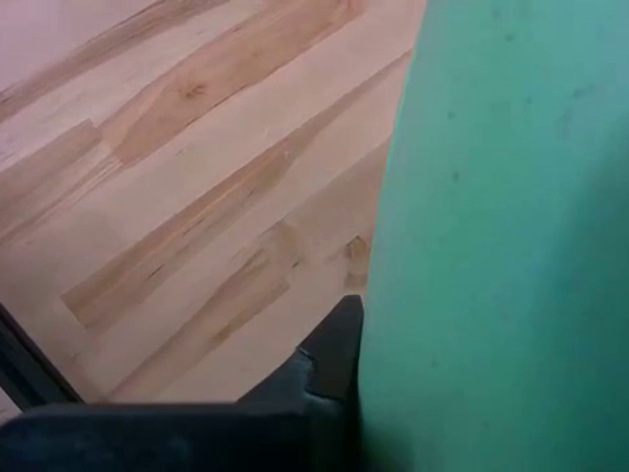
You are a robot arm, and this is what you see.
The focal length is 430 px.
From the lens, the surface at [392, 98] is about 32.2 centimeters away.
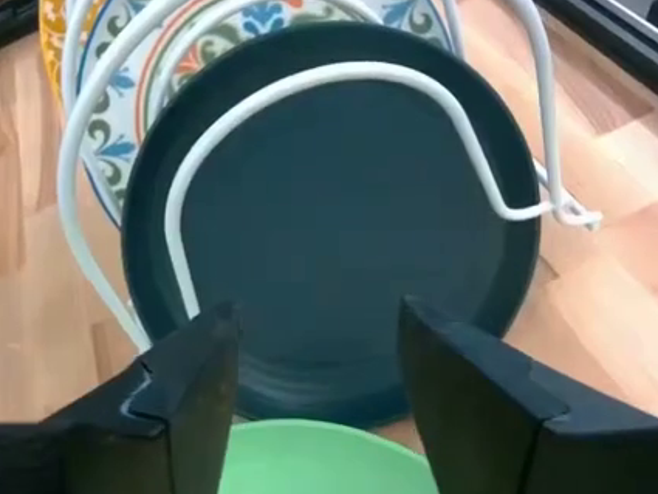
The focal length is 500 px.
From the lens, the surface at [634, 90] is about 33.8 centimeters away.
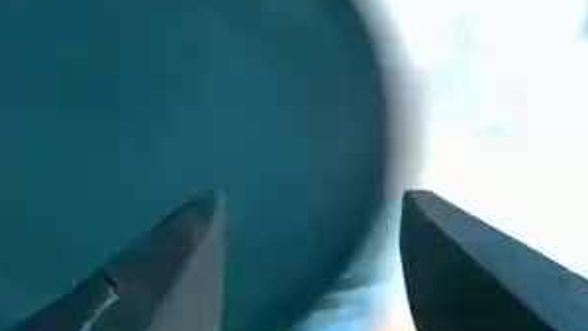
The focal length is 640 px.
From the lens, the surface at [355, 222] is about 22.4 centimeters away.
